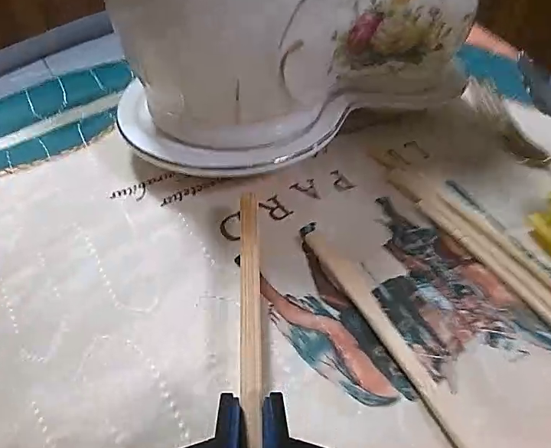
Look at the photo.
the white double-pot ceramic holder at <223, 1>/the quilted cloth at <70, 315> closer to camera: the white double-pot ceramic holder
the quilted cloth at <70, 315>–the wooden chopstick at <251, 285> distance: 6 centimeters
more remote of the wooden chopstick at <251, 285> and point <393, 25>: point <393, 25>
depth to point <73, 217>: 18 centimeters
point <527, 44> ↔ point <510, 276> distance: 51 centimeters
farther of point <527, 44> and point <177, 282>: point <527, 44>
Distance (the white double-pot ceramic holder at <223, 1>, point <393, 25>): 8 centimeters
point <418, 196> camera depth: 20 centimeters
